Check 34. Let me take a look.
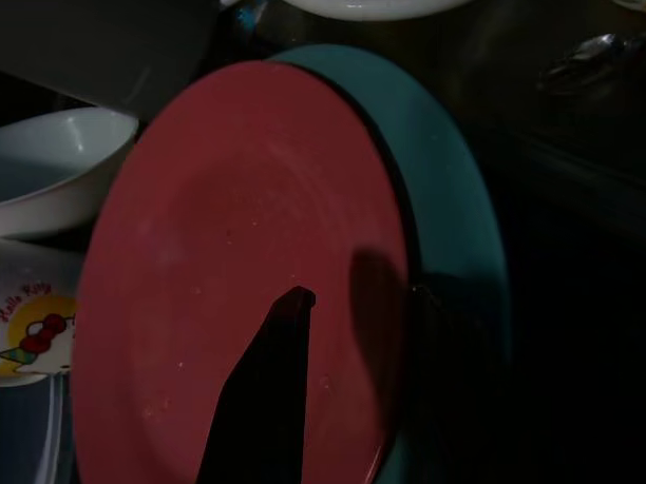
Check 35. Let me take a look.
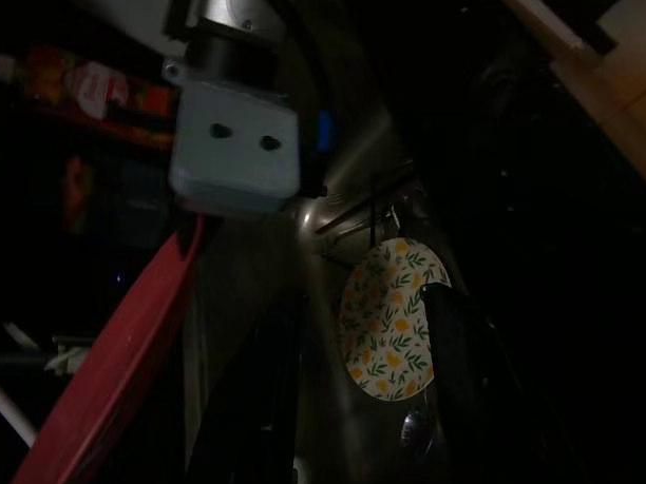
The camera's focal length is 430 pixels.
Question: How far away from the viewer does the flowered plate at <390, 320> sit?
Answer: 501 mm

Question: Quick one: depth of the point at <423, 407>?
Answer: 459 mm

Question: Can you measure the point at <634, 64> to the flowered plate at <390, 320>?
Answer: 790 mm

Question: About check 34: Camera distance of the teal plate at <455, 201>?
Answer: 101 mm

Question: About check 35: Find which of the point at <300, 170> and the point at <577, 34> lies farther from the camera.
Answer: the point at <577, 34>

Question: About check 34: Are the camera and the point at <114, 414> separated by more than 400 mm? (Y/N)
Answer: N

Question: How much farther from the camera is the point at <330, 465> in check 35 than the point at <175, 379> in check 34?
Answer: 315 mm

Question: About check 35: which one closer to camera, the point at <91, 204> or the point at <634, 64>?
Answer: the point at <91, 204>

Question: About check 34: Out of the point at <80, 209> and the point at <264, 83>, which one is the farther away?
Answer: the point at <80, 209>

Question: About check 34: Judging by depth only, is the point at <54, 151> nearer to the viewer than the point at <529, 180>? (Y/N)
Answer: N

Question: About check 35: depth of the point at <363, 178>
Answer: 615 mm

